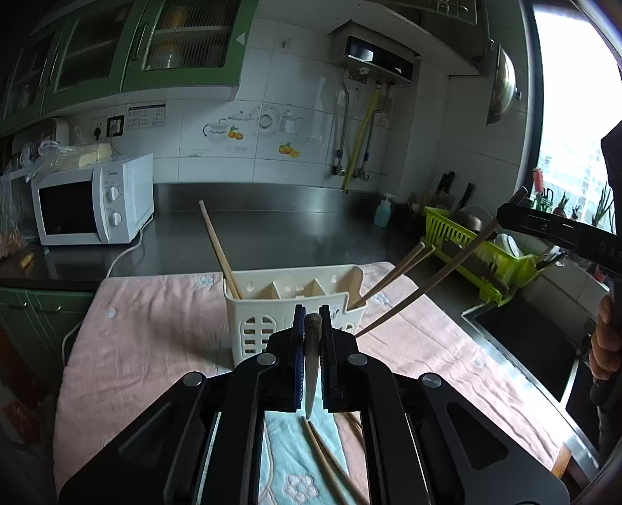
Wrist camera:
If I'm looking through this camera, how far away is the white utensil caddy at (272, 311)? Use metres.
roughly 0.263 metres
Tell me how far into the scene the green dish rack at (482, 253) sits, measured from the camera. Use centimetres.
roughly 61.5 centimetres
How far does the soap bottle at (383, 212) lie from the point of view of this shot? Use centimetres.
roughly 108.2 centimetres
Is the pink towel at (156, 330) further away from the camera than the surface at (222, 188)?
nope
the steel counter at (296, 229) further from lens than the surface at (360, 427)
yep
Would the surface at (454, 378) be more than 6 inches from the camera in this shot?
yep
